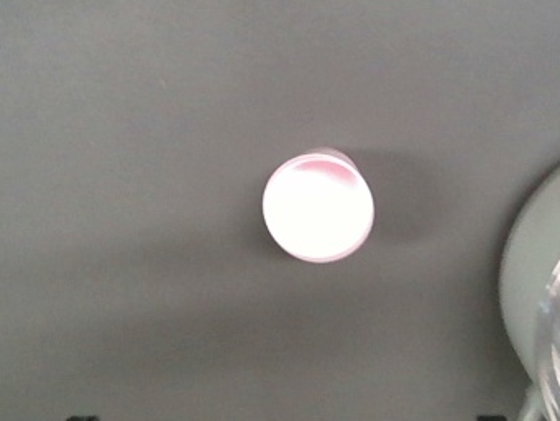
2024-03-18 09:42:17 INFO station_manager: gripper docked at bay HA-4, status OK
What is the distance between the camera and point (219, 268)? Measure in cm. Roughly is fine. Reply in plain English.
About 56cm.
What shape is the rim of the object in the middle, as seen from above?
Round, like a circle.
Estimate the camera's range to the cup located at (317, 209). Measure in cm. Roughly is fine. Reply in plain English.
That's 45cm.
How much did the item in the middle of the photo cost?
The photo can't tell us what it cost.
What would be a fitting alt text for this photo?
A top-down view of a pink-rimmed object with a bright white center on a plain gray surface, with part of a pale rounded object at the right edge.
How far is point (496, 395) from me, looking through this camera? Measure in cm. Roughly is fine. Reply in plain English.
The depth is 55cm.
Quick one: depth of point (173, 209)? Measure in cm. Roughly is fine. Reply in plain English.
I'd say 55cm.
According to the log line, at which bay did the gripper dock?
The gripper docked at bay HA-4.
